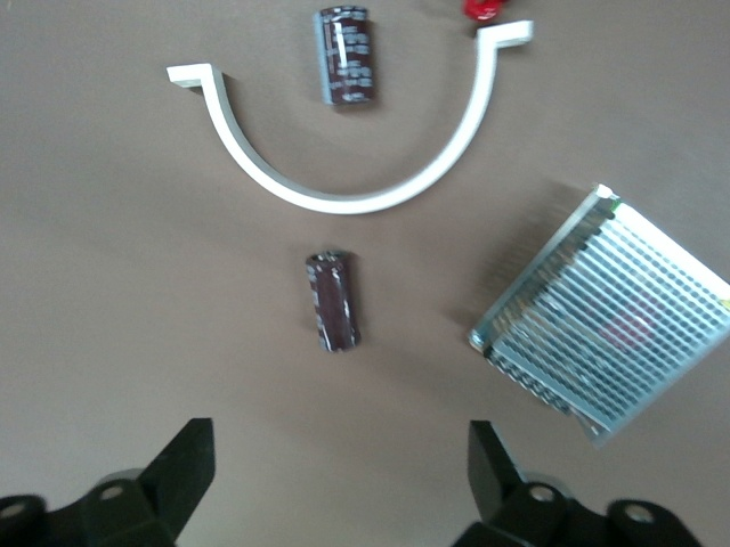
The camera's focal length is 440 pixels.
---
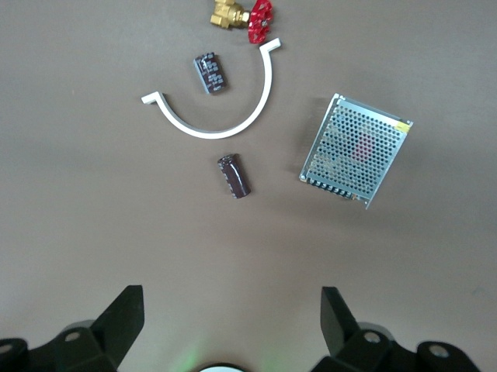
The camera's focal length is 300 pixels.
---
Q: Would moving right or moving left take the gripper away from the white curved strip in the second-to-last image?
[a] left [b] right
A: [a] left
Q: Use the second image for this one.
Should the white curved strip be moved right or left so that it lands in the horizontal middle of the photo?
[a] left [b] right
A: [b] right
